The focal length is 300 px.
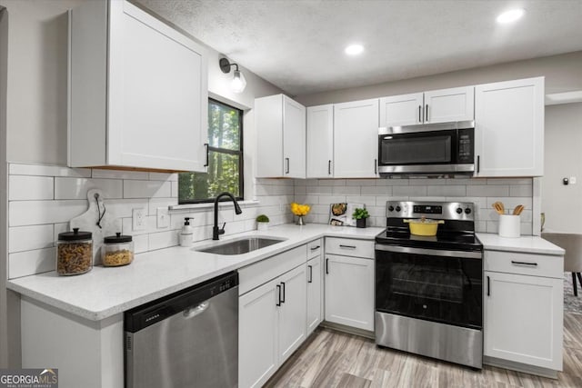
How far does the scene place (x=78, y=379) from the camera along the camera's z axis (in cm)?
110

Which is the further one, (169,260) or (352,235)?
(352,235)

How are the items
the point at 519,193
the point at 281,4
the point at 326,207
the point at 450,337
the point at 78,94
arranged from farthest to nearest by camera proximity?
the point at 326,207
the point at 519,193
the point at 450,337
the point at 281,4
the point at 78,94

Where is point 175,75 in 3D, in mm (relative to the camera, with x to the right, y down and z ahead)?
(-637, -654, 1678)

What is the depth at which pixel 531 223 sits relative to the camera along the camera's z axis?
2600 millimetres

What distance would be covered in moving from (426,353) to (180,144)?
2.32 meters

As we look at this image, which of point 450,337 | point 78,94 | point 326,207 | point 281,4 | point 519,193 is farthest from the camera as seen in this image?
point 326,207

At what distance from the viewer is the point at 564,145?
15.4 feet

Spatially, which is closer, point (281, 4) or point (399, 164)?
point (281, 4)

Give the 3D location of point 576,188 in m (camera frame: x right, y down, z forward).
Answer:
(4.41, -0.08, 4.68)

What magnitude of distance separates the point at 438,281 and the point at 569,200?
408cm

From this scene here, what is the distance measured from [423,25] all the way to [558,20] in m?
0.88

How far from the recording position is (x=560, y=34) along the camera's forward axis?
2.22 meters

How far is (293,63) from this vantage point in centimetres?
273

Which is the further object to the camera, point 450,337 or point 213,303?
point 450,337

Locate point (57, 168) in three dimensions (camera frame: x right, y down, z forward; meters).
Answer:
(-1.12, -0.12, 1.46)

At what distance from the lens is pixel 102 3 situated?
1.36m

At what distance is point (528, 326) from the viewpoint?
6.94 ft

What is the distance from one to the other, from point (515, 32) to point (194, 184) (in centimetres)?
262

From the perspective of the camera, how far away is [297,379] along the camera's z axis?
2.08 meters

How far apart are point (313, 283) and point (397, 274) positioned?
0.69 meters

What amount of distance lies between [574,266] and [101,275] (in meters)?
4.42

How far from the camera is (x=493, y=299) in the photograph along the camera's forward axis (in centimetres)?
220
